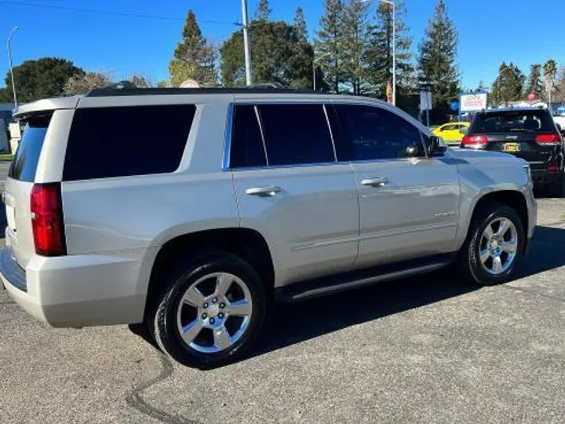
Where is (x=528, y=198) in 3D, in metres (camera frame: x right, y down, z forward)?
(2.44, -0.14, 5.92)

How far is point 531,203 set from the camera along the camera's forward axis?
5.95 metres

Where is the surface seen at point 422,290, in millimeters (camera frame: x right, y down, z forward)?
(1347, 751, 5746)

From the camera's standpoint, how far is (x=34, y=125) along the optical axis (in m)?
4.04

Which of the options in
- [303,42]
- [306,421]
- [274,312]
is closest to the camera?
[306,421]

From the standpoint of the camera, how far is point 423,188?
5039mm

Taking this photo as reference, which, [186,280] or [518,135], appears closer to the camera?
[186,280]

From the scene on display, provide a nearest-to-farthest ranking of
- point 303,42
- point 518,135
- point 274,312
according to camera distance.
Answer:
point 274,312 → point 518,135 → point 303,42

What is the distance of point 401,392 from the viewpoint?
3.66m

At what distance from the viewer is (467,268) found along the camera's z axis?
5590 millimetres

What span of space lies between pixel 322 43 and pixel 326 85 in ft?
17.4

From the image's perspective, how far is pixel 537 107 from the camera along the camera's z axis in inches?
438

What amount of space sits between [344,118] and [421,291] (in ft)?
6.37

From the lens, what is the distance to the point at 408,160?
199 inches

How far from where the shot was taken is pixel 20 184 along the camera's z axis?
3889mm

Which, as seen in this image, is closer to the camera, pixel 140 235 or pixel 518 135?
pixel 140 235

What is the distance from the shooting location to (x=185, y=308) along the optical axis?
13.4 ft

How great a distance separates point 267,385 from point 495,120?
883 cm

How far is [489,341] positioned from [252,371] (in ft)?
5.78

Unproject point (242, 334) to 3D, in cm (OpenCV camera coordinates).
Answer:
(-28, 86, 420)

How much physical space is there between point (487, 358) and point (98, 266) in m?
2.66

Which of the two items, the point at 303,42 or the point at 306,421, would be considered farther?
the point at 303,42

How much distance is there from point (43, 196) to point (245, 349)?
1.71 metres
